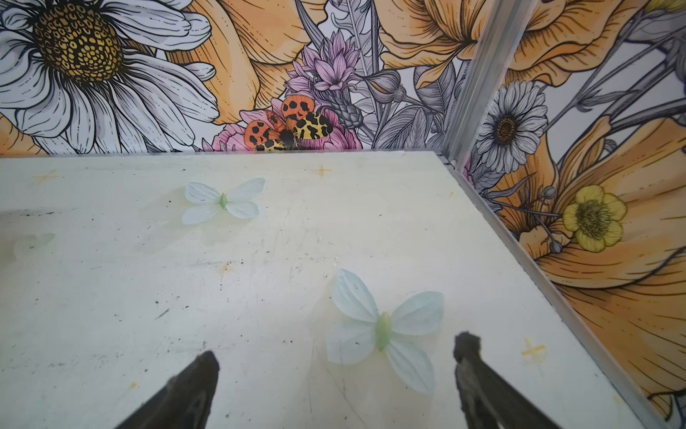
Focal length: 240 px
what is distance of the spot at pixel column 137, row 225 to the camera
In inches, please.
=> around 10.8 in
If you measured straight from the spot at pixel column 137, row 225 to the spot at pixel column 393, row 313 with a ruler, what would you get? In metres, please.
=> around 0.295 m
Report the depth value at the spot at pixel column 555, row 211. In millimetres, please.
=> around 290 mm
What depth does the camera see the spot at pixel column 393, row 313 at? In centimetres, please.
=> around 21.4 cm
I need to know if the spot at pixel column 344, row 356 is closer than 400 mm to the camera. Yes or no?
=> yes
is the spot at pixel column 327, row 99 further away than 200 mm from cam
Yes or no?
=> yes
